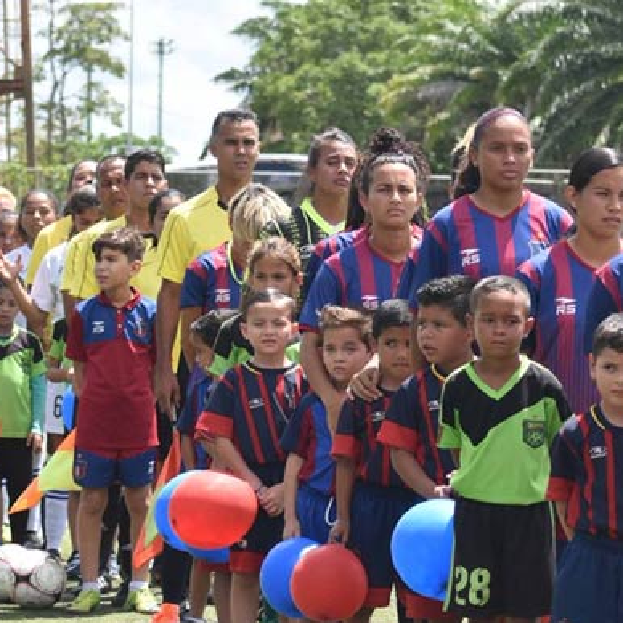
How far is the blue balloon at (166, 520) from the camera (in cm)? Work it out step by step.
Edges: (183, 472), (180, 552)
Physical size ≈ 33.5 cm
Size in the image = √((183 − 180)² + (552 − 472)²) = 80 px
Focal length ≈ 2180 px
Depth = focal length × physical size / size in the image = 2180 × 33.5 / 80 = 912.9 cm
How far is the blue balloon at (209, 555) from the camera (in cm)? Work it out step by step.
Edges: (188, 552), (229, 551)
Physical size ≈ 17.8 cm
Size in the image = √((229 − 188)² + (552 − 551)²) = 41 px
Depth = focal length × physical size / size in the image = 2180 × 17.8 / 41 = 946.4 cm
